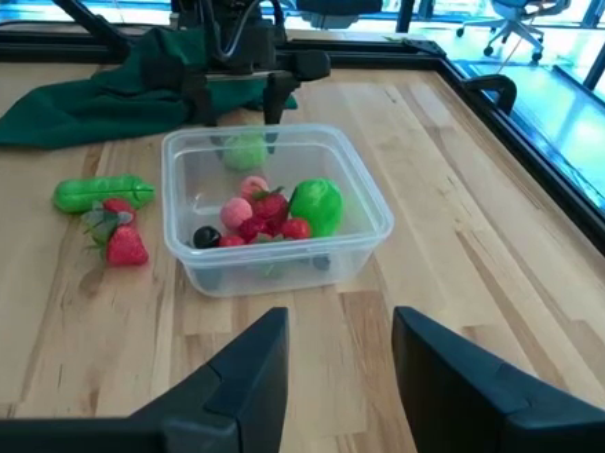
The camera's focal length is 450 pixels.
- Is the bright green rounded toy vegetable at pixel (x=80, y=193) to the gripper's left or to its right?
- left
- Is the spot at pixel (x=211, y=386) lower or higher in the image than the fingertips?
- lower
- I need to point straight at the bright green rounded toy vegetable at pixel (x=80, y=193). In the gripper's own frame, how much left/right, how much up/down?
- left by 21.4 centimetres, down by 3.8 centimetres
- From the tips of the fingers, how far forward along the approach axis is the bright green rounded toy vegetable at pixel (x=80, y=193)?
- around 29.7 centimetres
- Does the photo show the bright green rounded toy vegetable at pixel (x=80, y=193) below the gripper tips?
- no
